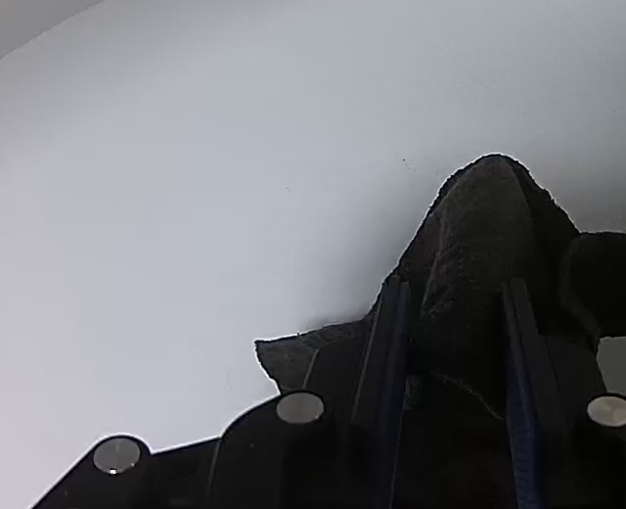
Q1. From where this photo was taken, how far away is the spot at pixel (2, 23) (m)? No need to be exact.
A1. 0.32

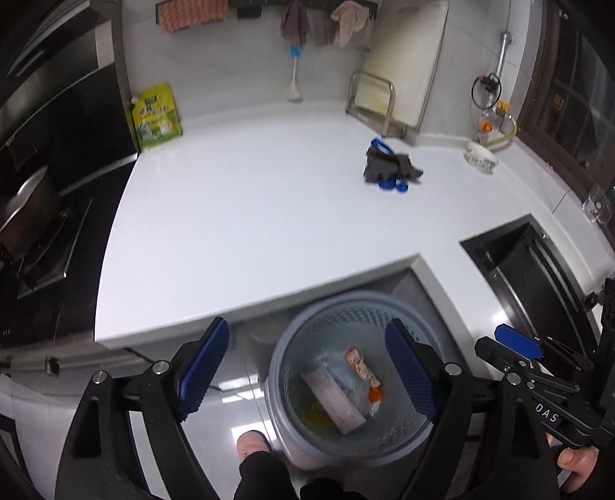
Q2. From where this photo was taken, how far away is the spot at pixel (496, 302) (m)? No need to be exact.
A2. 0.28

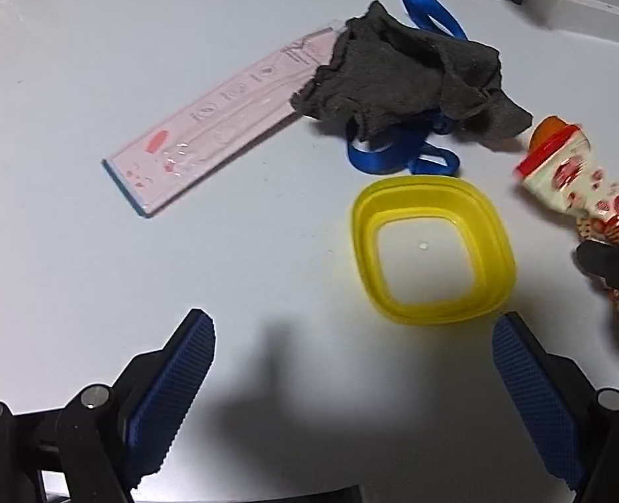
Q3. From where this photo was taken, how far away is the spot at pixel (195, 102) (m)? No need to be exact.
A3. 0.22

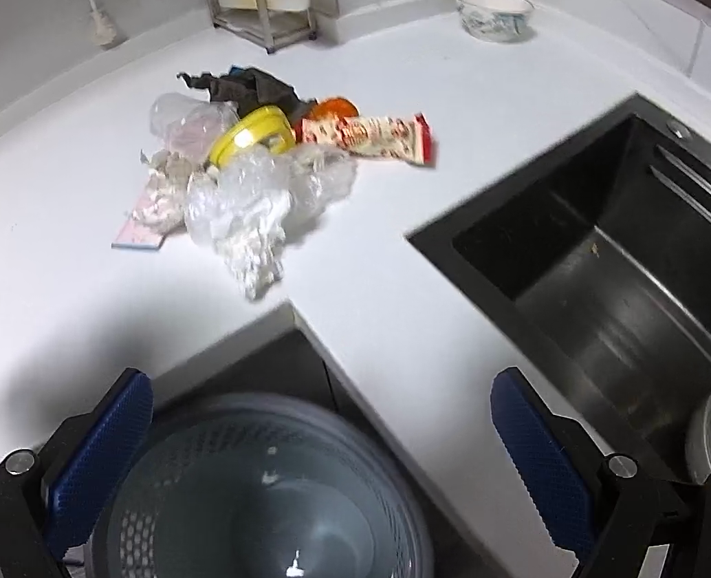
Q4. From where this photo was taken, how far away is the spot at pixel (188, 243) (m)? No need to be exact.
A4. 0.32

